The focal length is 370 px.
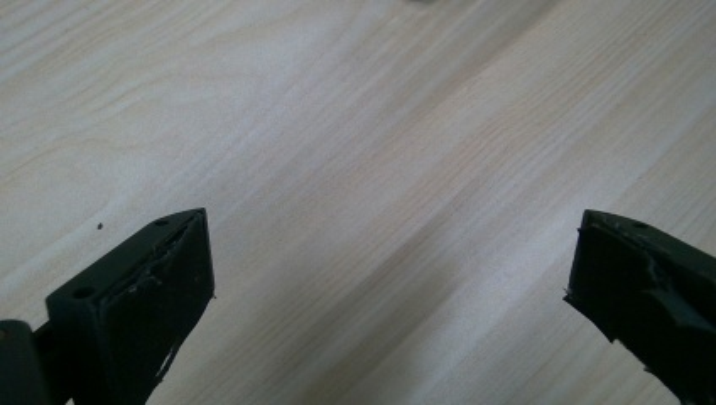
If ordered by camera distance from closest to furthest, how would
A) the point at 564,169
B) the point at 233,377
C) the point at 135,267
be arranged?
the point at 135,267 < the point at 233,377 < the point at 564,169

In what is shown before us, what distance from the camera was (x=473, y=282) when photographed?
0.136 meters

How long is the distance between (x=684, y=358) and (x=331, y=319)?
0.095m

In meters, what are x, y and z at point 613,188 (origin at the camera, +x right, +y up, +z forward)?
(0.104, 0.006, 0.148)

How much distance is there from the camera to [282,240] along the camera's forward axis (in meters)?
0.132

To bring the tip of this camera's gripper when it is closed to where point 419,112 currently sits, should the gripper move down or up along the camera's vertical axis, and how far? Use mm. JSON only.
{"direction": "up", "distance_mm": 44}

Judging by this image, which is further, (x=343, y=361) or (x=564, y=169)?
(x=564, y=169)

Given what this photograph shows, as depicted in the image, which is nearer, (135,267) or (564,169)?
(135,267)

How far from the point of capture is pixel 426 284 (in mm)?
134

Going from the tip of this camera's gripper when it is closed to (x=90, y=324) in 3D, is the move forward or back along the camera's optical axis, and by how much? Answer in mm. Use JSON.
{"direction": "back", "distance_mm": 60}

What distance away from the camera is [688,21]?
0.166 meters

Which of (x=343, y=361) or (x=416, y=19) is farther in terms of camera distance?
(x=416, y=19)

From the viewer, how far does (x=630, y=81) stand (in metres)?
0.157

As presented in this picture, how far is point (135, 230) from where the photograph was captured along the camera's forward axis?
5.05 inches

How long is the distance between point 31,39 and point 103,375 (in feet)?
0.479

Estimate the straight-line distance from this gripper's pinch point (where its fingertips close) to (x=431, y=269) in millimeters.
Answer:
33

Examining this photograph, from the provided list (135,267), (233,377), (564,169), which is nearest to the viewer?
(135,267)

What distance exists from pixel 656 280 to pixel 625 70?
13.6 cm

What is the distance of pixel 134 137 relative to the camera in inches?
5.28

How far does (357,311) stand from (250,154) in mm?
70

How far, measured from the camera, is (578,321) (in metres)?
0.137

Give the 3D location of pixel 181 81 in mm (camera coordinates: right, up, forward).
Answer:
(-67, 46, 139)

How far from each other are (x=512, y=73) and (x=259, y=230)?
0.121 m

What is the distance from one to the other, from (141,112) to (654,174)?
0.205 m

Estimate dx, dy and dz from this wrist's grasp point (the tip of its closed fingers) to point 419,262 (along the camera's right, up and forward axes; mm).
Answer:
(13, -15, 22)

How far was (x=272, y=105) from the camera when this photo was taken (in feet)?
0.462

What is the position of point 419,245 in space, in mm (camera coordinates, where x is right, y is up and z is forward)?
(23, -16, 136)
